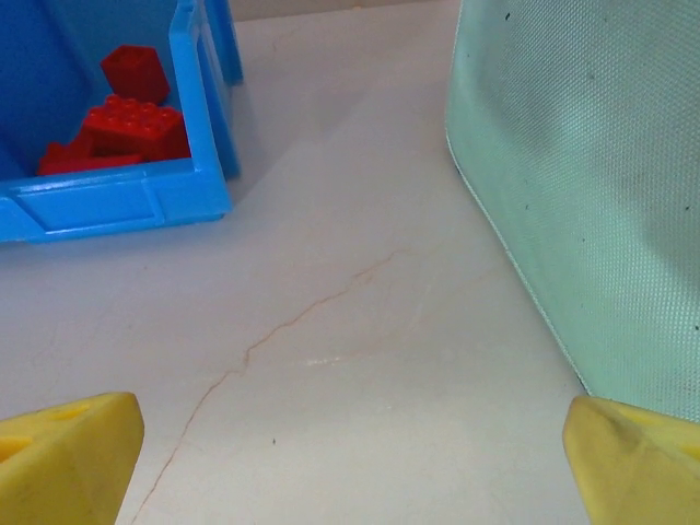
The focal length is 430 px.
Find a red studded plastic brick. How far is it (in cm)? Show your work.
Pixel: (132, 68)
Endpoints: (110, 85), (161, 66)
Apparent size = sqrt((161 - 110)^2 + (85 - 66)^2) = 54 px
Actual size ≈ 4.2 cm
Distance from the camera = focal length * actual size / apparent size = 430 * 4.2 / 54 = 33.4 cm
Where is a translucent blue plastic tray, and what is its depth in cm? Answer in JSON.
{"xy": [55, 41], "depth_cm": 34.3}
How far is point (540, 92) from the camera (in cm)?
18.9
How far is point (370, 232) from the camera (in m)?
0.27
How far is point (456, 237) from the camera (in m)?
0.27
